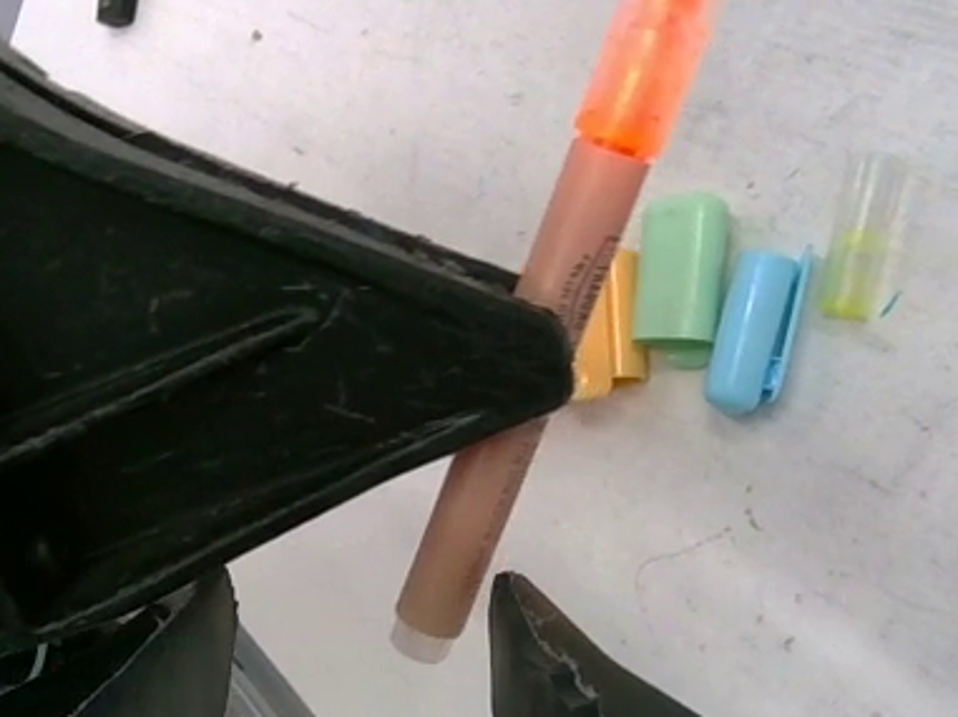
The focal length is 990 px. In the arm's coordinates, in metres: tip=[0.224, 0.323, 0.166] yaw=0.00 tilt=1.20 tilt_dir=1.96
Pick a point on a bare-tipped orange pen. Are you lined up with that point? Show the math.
Bare-tipped orange pen: at (660, 33)
Going straight down, the gripper lands at: (400, 599)
Gap right in the image ≈ 0.055 m
Gap up in the image ≈ 0.066 m
Image right, in the arm's axes = (cos(yaw), sin(yaw)) = (cos(0.00), sin(0.00)) = (1.000, 0.000)
Image up, in the arm's axes = (-sin(yaw), cos(yaw)) = (0.000, 1.000)
Move = gap right · image right + gap up · image up = 0.055 · (1.000, 0.000) + 0.066 · (0.000, 1.000) = (0.055, 0.066) m
Goal = tip + move = (0.224, 0.323) + (0.055, 0.066) = (0.279, 0.389) m
Length of the move = √(0.055² + 0.066²) = 0.086 m
Lined up (within 0.02 m)? 0.086 ≥ 0.02, so no
